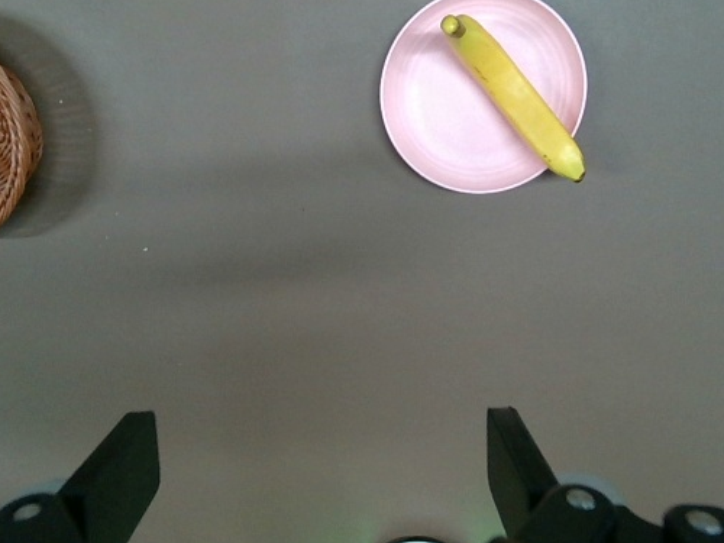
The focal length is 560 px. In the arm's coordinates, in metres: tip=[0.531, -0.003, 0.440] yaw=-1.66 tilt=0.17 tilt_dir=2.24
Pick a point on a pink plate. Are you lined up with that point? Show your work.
Pink plate: pixel (445, 125)
Where the gripper would land: (395, 176)
Offset right in the picture ≈ 0.050 m
Offset up in the picture ≈ 0.053 m
Picture right, in the arm's axes = (cos(yaw), sin(yaw)) = (cos(-1.66), sin(-1.66)) = (-0.089, -0.996)
Picture up, in the arm's axes = (-sin(yaw), cos(yaw)) = (0.996, -0.089)
Move = offset right · picture right + offset up · picture up = 0.050 · (-0.089, -0.996) + 0.053 · (0.996, -0.089) = (0.048, -0.055) m
Goal = tip + move = (0.531, -0.003) + (0.048, -0.055) = (0.579, -0.058) m
Length of the move = √(0.048² + (-0.055)²) = 0.073 m
Lined up (within 0.02 m)? 0.073 ≥ 0.02, so no
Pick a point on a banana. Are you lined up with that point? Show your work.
Banana: pixel (493, 67)
Where the gripper would land: (395, 176)
Offset right in the picture ≈ 0.090 m
Offset up in the picture ≈ 0.107 m
Picture right, in the arm's axes = (cos(yaw), sin(yaw)) = (cos(-1.66), sin(-1.66)) = (-0.089, -0.996)
Picture up, in the arm's axes = (-sin(yaw), cos(yaw)) = (0.996, -0.089)
Move = offset right · picture right + offset up · picture up = 0.090 · (-0.089, -0.996) + 0.107 · (0.996, -0.089) = (0.099, -0.099) m
Goal = tip + move = (0.531, -0.003) + (0.099, -0.099) = (0.630, -0.102) m
Length of the move = √(0.099² + (-0.099)²) = 0.140 m
Lined up (within 0.02 m)? 0.140 ≥ 0.02, so no
